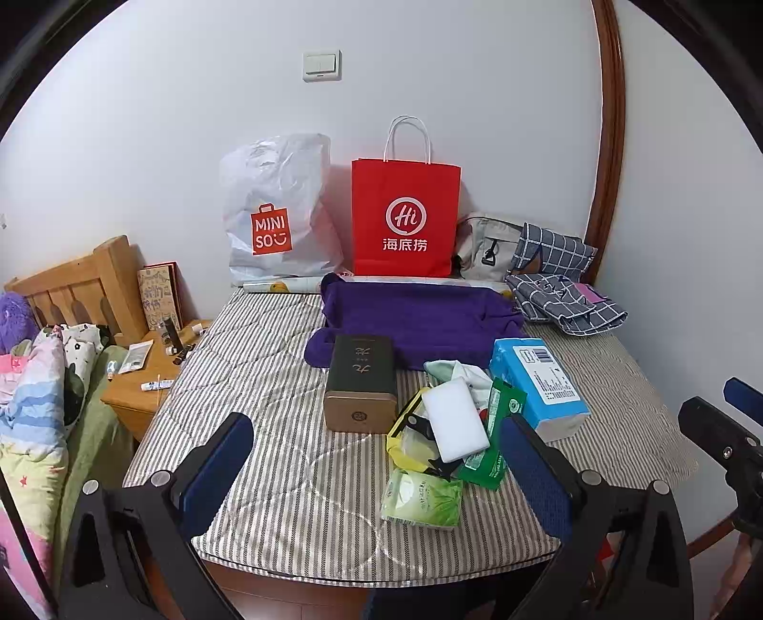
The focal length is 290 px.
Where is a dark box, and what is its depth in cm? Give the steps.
Pixel: (361, 386)
Edges: (326, 384), (396, 384)
Apparent size = 396 - 326 = 70 px
True size ≈ 7.8 cm
Distance = focal length * true size / apparent size = 290 * 7.8 / 70 = 32.3 cm
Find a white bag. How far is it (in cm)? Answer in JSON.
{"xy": [279, 229], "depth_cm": 53.8}
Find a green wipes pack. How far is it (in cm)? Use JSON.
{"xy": [483, 468], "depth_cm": 27.7}
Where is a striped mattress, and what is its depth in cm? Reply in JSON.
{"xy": [298, 515], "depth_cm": 25.1}
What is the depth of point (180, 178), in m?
0.58
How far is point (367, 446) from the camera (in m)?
0.33
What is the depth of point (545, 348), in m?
0.39
